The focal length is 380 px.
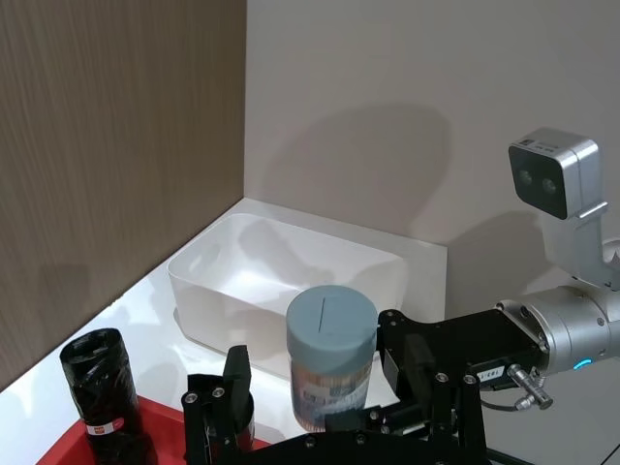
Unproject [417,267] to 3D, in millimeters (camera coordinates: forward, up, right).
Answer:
(759, -81, 210)

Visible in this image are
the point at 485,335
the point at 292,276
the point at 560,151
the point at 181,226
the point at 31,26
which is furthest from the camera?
the point at 181,226

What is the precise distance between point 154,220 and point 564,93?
2.399ft

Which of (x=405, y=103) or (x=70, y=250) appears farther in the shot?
(x=405, y=103)

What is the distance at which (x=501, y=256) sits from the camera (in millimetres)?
803

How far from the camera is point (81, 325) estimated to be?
546mm

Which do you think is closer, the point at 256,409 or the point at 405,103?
the point at 256,409

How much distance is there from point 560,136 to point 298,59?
0.646 m

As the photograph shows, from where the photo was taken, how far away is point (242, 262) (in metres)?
0.669

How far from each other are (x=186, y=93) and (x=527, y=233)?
0.701 meters

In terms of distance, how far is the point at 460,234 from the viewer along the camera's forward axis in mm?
811

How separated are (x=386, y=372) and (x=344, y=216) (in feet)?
2.094

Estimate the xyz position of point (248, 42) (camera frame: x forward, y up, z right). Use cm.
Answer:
(78.6, 38.3, -13.0)

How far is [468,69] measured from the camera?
0.677m

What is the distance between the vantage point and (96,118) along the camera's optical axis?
48.3 cm

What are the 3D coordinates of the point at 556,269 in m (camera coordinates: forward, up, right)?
(0.775, -0.087, 0.502)

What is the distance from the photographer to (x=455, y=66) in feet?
2.234

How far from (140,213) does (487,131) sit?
2.069 feet

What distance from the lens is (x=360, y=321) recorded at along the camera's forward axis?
0.684 ft

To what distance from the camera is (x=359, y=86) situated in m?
0.749

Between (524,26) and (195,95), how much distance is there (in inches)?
22.34

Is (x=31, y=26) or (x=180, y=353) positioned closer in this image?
(x=31, y=26)

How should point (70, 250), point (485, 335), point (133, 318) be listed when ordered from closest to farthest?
point (485, 335)
point (70, 250)
point (133, 318)
